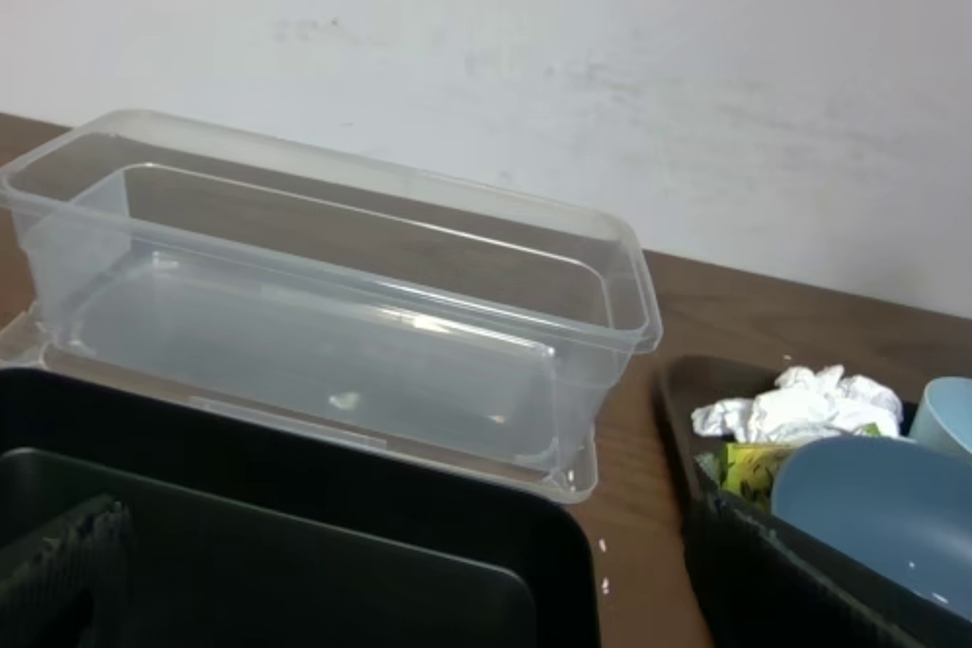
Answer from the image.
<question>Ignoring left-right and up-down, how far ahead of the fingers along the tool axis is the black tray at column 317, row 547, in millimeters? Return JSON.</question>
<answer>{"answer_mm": 130}</answer>
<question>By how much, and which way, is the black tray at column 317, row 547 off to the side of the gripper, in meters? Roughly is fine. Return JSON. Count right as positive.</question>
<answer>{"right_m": -0.04}</answer>
